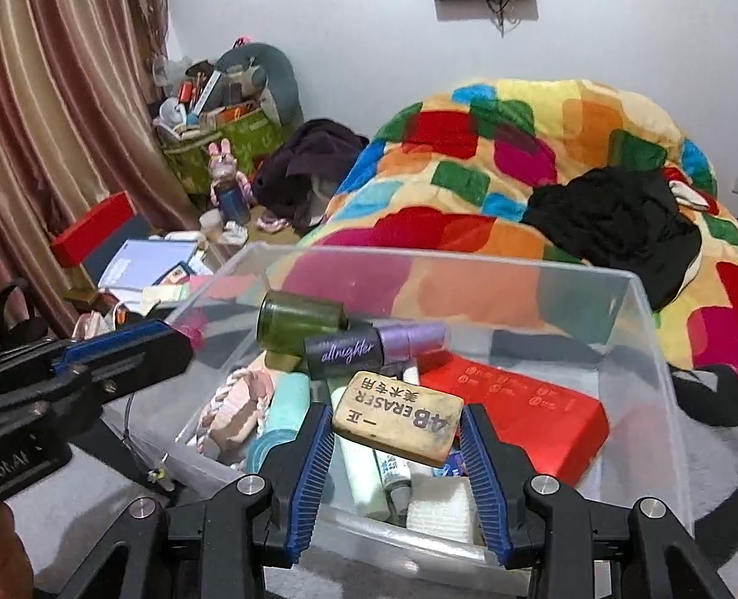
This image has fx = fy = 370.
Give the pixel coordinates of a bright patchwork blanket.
column 521, row 176

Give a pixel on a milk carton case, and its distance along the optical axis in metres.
I can't tell, because I don't see any milk carton case.

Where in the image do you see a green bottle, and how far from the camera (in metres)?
column 298, row 318, 0.232 m

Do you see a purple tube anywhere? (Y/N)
Y

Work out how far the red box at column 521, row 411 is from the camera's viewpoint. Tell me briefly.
Close to 0.172 m.

